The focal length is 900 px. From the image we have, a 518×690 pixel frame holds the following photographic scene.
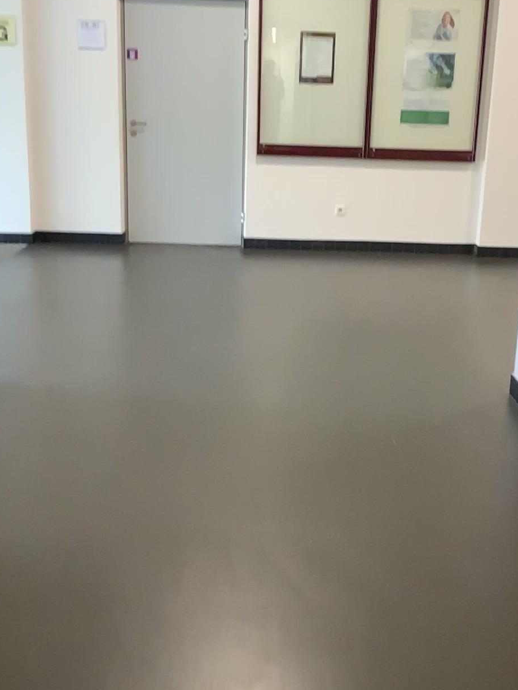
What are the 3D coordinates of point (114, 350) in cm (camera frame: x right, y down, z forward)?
(-75, 3, 474)

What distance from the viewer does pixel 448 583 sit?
265 centimetres

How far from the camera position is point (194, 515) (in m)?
3.02

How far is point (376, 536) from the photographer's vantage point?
2.91 meters

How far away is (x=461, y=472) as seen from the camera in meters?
3.38

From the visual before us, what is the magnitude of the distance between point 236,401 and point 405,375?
90 centimetres

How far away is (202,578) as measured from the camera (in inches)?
104

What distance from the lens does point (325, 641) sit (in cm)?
237

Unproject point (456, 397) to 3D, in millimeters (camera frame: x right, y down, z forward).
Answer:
(919, 241, 4153)

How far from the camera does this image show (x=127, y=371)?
4425 millimetres

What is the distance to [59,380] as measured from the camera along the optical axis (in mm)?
4291

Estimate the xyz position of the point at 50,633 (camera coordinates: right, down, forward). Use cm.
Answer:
(-53, 74, 239)

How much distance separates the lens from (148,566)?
271 cm
